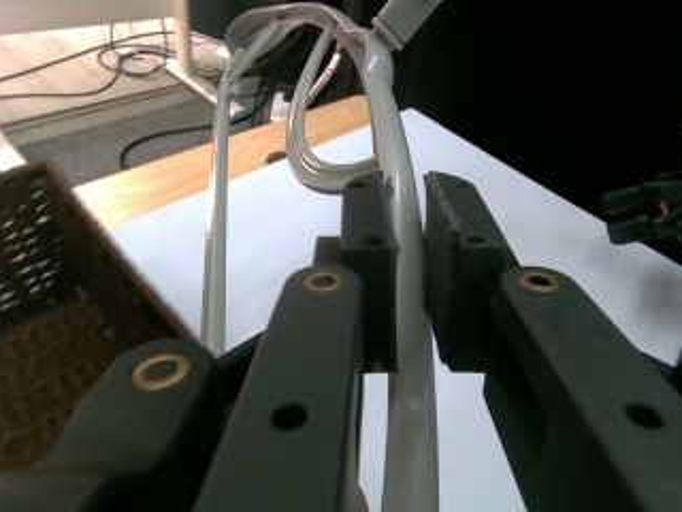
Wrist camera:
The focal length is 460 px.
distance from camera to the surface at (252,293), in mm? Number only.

424

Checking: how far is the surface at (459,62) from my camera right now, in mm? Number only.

1044

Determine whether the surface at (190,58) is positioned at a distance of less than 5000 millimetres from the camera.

yes

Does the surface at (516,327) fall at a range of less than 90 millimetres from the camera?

yes

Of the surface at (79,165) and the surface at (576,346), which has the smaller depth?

surface at (576,346)

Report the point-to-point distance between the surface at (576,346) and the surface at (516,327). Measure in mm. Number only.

10

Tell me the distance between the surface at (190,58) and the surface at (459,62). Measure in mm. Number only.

1405

